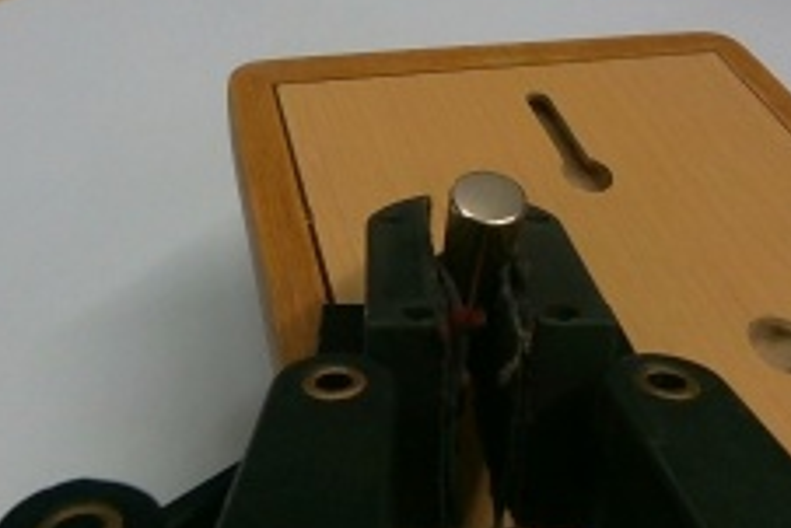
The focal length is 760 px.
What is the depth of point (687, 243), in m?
0.126
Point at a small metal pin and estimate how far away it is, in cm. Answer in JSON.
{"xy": [484, 208], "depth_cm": 9.0}
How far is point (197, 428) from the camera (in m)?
0.182
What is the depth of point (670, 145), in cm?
15.0
